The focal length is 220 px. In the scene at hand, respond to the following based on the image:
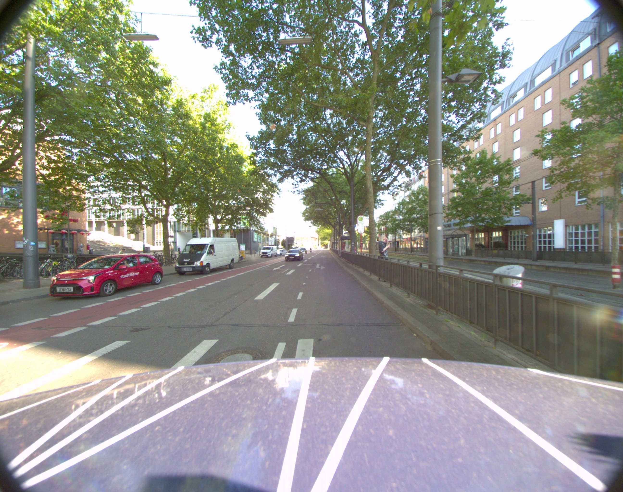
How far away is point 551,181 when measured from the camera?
14.9m

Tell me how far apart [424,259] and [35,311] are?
91.4 feet

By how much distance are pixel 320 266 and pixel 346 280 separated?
8.15 m

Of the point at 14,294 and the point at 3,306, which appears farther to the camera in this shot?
the point at 14,294

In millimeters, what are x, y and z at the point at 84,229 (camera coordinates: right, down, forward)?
(-34840, -2874, 33365)

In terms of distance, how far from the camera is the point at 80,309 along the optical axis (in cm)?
665

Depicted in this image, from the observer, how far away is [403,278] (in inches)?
234

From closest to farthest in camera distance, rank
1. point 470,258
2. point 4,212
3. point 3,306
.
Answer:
point 3,306, point 4,212, point 470,258

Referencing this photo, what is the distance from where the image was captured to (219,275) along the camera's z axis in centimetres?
1418

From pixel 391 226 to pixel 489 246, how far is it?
17.0 meters

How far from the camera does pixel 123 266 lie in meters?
8.89

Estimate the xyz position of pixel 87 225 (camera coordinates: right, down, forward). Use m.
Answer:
(-35.82, -3.60, 34.74)

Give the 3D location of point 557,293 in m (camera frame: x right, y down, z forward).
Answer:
(8.45, 1.54, 7.56)

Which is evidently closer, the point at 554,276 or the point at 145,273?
the point at 145,273

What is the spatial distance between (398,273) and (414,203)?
114 feet

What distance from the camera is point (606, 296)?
7.14 metres

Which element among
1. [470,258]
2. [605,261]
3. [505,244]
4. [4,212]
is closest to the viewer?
[4,212]

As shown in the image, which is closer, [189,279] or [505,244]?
[189,279]

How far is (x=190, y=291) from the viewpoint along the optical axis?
30.0 ft

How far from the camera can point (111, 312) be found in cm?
624

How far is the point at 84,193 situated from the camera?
18412mm

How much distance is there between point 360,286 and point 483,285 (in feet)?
18.8

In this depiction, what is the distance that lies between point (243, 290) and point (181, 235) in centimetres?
6874
